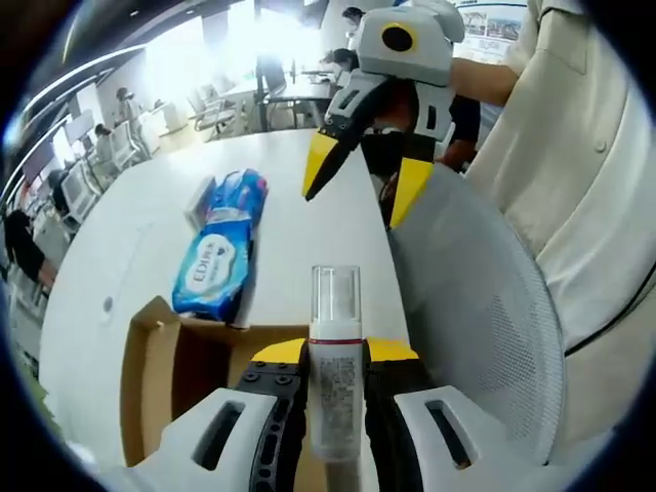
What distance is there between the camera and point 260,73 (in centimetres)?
71.4

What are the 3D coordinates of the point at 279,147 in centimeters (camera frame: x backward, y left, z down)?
(-61.7, 17.9, -30.6)

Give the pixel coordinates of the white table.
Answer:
(133, 226)

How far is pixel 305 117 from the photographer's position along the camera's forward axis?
6.819 feet

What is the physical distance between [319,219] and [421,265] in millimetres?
205

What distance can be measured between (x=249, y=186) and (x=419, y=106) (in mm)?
355

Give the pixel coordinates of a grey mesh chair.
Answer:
[482,328]

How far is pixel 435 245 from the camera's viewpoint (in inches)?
12.13

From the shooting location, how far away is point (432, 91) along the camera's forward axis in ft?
0.425

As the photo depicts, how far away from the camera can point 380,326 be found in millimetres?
280

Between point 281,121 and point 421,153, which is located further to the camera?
point 281,121

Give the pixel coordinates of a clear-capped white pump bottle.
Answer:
[335,374]

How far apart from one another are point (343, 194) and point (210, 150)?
560 millimetres

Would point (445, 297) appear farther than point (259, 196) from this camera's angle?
No

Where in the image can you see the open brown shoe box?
(152, 359)

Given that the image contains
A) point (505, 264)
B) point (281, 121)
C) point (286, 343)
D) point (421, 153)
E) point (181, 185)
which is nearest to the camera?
point (286, 343)

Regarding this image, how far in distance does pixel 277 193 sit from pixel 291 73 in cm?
161.0

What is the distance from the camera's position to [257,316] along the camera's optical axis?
0.936ft

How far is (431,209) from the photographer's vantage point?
0.318 meters

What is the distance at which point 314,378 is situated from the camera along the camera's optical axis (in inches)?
3.73

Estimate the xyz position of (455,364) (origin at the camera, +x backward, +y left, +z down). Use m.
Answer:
(-0.217, -0.154, 0.155)
